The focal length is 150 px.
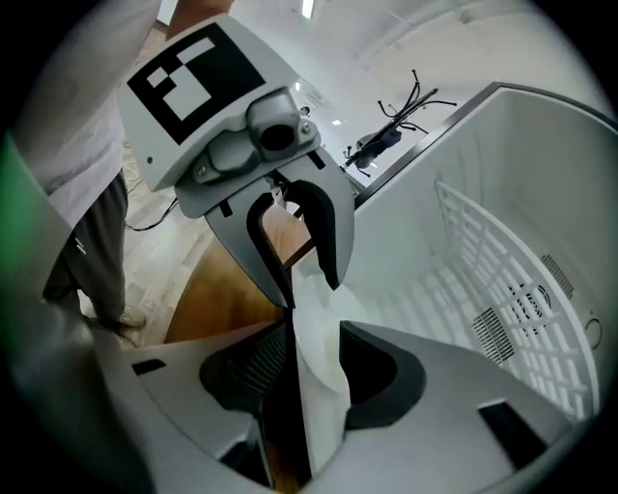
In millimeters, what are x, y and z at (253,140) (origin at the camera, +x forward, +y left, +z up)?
(87, 42, 79)

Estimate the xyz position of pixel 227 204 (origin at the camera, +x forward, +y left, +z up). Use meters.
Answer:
(0.107, 0.069, 0.037)

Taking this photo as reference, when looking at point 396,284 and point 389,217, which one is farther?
point 396,284

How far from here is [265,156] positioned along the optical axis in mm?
99

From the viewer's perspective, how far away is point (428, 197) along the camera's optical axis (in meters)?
0.152

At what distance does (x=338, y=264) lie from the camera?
131 millimetres

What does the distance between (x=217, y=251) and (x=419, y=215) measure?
29.2cm

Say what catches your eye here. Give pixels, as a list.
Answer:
- wire basket [501, 280]

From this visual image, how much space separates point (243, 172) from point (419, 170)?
18.1cm

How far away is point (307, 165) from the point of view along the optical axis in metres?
0.112

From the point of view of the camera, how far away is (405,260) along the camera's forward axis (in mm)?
229

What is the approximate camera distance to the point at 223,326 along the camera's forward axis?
0.142m

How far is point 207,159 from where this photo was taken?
0.284 ft

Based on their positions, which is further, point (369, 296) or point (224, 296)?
point (369, 296)

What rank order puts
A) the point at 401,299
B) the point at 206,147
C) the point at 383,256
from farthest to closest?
the point at 401,299
the point at 383,256
the point at 206,147

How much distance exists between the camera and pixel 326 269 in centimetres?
13.4

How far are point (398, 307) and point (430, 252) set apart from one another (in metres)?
0.131

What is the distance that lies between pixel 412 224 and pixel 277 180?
0.605 ft
